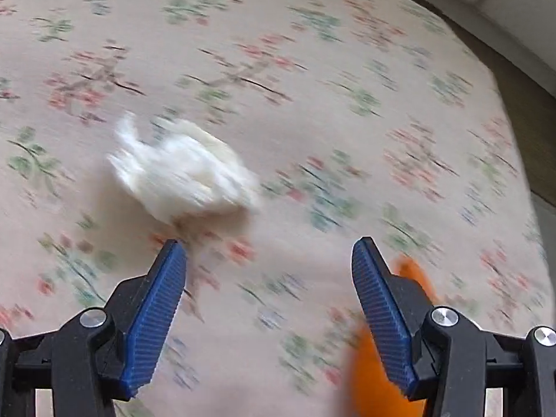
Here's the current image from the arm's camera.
**Question:** crumpled tissue visible? Answer yes or no.
**Answer:** Yes

